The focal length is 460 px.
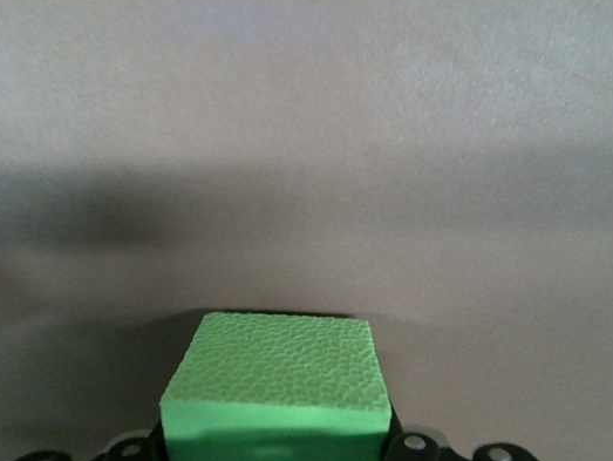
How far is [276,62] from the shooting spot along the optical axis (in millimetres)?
159

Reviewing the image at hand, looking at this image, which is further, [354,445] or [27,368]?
[27,368]

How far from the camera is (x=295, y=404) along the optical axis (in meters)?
0.112

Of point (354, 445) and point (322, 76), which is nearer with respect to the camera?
point (354, 445)

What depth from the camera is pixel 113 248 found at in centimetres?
17.2

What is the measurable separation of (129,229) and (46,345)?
6.0 centimetres

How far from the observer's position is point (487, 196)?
0.169 metres

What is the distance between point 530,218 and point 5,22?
0.201 metres

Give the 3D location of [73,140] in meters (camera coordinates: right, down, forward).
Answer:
(-0.084, -0.033, 0.165)

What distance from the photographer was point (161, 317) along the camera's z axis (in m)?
0.176

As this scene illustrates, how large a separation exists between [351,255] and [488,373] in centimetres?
7.7

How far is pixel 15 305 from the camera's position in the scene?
0.582 feet

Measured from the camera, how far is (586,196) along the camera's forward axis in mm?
168

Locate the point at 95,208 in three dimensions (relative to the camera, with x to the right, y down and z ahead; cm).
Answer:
(-7.8, -0.8, 16.9)

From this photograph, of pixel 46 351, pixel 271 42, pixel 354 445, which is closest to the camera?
pixel 354 445

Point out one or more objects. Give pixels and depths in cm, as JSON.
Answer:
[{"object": "green cube", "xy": [274, 413], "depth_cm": 11.1}]

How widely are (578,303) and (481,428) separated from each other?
0.066 metres

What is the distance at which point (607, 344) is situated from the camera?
181 millimetres
